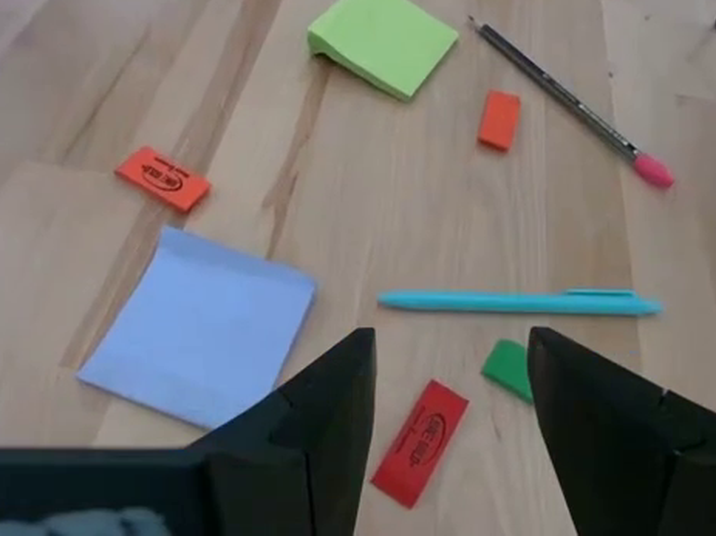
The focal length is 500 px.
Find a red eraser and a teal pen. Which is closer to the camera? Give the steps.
Red eraser: at (416, 451), depth ≈ 20.9 cm
Teal pen: at (580, 301), depth ≈ 25.1 cm
Comparison: 20.9 < 25.1
Answer: red eraser
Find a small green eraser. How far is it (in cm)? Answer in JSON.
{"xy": [504, 368], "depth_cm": 23.2}
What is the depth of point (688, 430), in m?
0.062
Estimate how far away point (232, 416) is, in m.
0.205
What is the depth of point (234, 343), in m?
0.219
